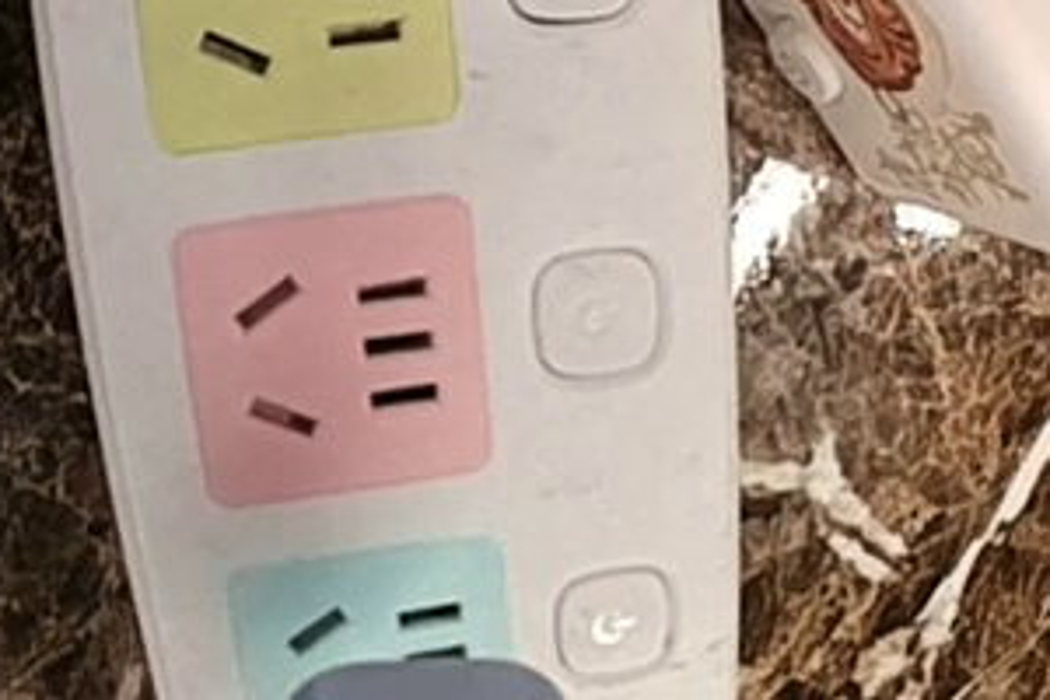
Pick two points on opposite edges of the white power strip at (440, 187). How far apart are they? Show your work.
True size ≈ 7.5 cm
Opposite edges: (65, 216), (722, 166)
Size in the image = √((722 - 65)² + (216 - 166)²) = 659 px
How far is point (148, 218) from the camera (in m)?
0.129
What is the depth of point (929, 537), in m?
0.192
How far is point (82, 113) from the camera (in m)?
0.125
